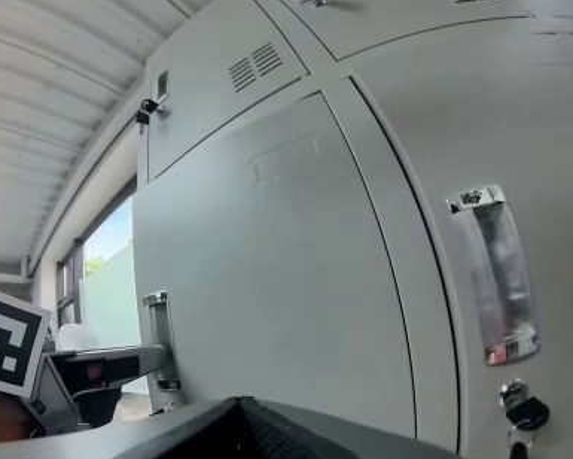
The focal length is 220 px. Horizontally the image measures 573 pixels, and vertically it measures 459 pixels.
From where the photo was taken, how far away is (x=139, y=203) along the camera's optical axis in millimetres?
299

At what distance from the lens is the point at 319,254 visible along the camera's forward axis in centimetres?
17.0

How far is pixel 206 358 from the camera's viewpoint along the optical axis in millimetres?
180

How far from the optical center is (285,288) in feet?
0.566

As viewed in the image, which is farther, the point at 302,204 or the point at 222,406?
the point at 302,204

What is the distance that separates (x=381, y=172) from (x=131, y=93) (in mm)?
1758

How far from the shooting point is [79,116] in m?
1.260

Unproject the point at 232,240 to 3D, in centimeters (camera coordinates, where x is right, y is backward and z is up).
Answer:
(-4.9, -20.6, -0.9)

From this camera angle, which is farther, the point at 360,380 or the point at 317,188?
the point at 317,188

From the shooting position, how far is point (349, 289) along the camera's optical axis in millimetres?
154

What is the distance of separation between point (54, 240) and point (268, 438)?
10.412ft

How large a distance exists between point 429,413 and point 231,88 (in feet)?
1.236

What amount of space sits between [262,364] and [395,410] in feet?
0.347

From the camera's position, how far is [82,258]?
6.362 ft

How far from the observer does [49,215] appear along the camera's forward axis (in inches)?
66.66

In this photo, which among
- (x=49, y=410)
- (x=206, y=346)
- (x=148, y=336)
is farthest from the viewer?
(x=148, y=336)

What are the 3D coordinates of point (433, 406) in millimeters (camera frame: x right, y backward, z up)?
(103, -108, -106)
